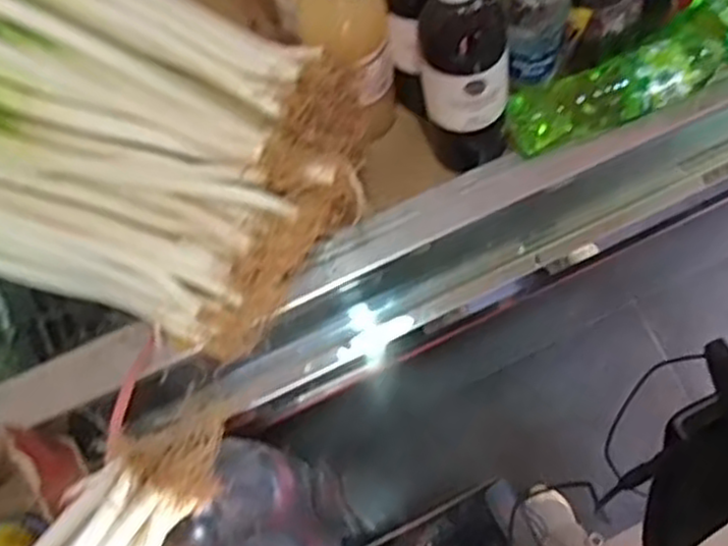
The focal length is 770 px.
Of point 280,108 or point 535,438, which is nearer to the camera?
point 280,108

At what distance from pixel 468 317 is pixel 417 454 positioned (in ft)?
2.030

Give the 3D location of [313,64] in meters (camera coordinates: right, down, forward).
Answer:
(-0.044, -0.187, 0.713)

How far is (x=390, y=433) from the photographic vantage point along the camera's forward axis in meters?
1.557

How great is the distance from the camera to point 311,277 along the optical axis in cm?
75.7

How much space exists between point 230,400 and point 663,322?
998mm

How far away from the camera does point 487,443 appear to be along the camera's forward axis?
1.397 m

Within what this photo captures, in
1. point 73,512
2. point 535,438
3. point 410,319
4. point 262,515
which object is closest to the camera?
point 73,512

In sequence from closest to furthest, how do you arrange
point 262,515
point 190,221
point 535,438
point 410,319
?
point 190,221 < point 262,515 < point 410,319 < point 535,438

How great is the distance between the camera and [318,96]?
0.692 meters

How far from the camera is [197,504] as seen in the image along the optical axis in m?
0.640

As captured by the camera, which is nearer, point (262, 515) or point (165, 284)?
point (165, 284)

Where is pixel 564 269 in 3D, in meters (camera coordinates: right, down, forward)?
(0.264, -0.005, 0.988)

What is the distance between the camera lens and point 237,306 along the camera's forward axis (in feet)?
2.257

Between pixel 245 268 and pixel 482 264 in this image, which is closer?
pixel 245 268

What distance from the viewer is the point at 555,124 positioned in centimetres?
76.8

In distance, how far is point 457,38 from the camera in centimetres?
69.5

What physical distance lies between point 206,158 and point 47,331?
0.314m

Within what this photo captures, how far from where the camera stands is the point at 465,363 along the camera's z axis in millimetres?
1562

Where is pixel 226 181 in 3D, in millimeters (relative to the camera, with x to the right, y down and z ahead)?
(-118, -79, 698)

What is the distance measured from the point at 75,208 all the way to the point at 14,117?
0.363 ft

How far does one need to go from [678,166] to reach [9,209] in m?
0.743

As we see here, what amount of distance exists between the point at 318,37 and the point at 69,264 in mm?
304
